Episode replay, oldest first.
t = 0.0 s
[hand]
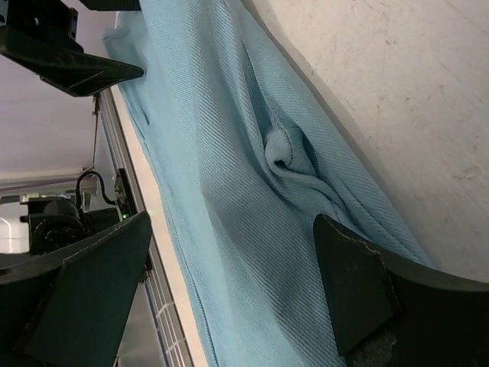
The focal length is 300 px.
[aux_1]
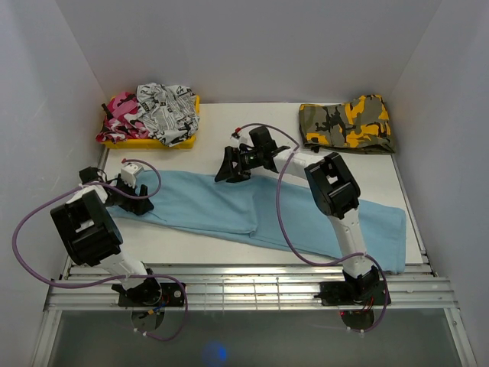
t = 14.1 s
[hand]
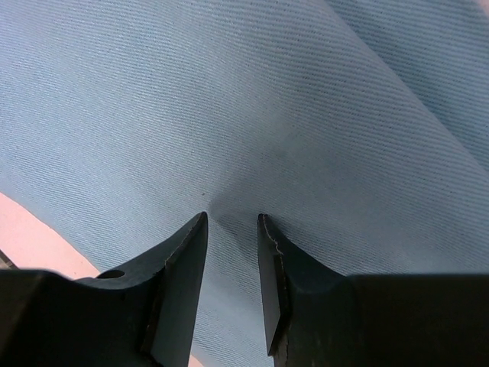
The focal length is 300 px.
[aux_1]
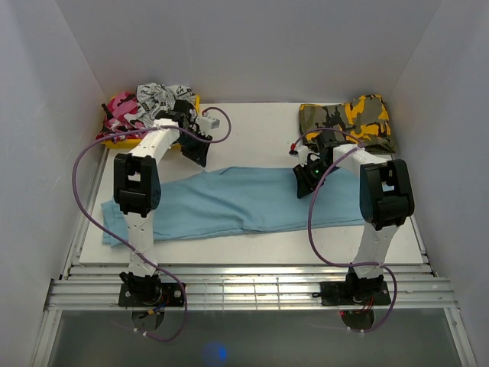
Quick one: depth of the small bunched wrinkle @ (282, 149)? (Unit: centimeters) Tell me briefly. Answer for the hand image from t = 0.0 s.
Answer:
From where the picture was taken, the small bunched wrinkle @ (282, 149) is about 15.1 centimeters away.
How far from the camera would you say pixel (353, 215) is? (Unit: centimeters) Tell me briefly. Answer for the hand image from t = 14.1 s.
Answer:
Looking through the camera, pixel (353, 215) is about 12.8 centimeters away.
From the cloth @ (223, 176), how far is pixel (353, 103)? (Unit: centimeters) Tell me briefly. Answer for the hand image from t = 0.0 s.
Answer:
Between the cloth @ (223, 176) and pixel (353, 103), the distance is 7.4 centimeters.
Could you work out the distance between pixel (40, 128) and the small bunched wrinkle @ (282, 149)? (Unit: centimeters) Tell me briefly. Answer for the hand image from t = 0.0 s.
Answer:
The distance separating pixel (40, 128) and the small bunched wrinkle @ (282, 149) is roughly 70.4 centimeters.
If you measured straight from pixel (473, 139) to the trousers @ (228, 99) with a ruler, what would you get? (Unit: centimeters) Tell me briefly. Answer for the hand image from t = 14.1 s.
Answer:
Measured point to point, pixel (473, 139) and the trousers @ (228, 99) are 9.0 centimeters apart.
